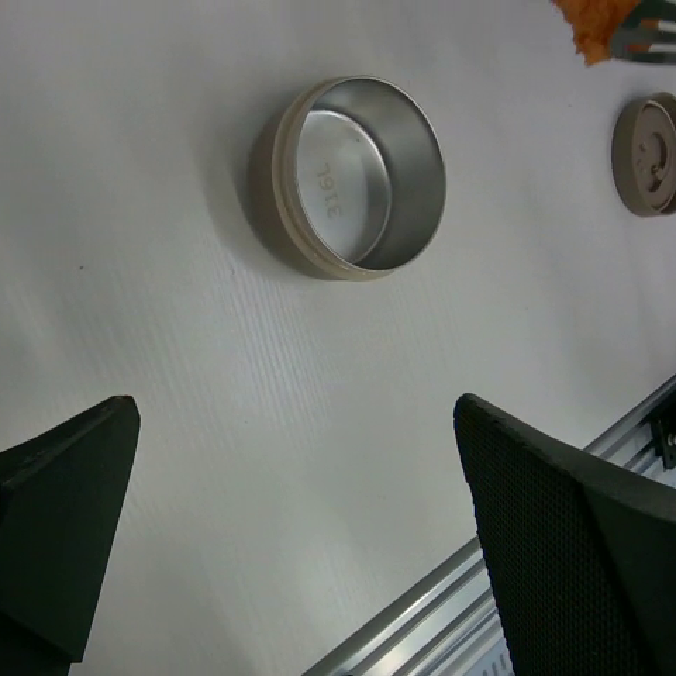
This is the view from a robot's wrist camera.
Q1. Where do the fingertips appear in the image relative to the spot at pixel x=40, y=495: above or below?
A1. Above

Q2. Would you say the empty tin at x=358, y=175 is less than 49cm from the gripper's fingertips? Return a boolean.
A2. True

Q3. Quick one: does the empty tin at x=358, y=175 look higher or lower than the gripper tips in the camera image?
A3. Higher

